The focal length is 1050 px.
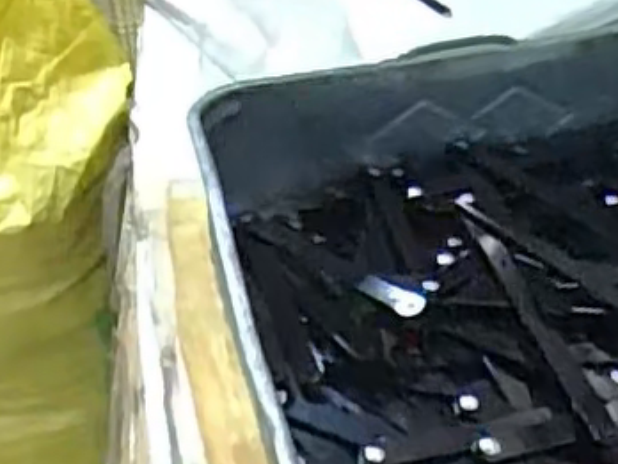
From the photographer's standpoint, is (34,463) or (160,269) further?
(34,463)

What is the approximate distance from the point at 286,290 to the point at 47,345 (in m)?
0.684

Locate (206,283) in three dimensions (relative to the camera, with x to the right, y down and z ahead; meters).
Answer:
(-0.074, 0.037, 0.762)

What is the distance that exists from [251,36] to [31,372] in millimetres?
510

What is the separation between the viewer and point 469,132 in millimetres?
761

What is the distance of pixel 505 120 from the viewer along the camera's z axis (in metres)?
0.766

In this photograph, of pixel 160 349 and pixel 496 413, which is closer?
pixel 496 413

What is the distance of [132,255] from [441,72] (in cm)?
27.1

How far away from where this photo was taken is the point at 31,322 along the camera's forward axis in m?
1.256

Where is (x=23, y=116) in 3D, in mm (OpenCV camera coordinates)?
(-324, -131, 1178)

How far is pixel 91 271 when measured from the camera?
1.236 meters

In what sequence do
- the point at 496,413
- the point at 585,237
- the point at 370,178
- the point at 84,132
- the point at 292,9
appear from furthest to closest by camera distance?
the point at 292,9
the point at 84,132
the point at 370,178
the point at 585,237
the point at 496,413

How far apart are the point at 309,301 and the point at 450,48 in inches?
8.16

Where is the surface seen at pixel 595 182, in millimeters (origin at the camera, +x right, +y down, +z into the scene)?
(209, -37, 776)

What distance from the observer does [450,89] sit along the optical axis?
738 mm

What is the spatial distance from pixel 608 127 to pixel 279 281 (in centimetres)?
28.4

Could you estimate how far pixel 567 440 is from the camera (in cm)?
57.2

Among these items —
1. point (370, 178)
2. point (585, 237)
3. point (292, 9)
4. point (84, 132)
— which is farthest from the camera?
point (292, 9)

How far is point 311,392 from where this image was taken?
61.0 cm

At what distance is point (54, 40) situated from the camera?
3.868 ft

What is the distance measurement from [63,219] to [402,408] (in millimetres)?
681

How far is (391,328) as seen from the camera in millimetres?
635

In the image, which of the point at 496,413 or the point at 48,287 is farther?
the point at 48,287
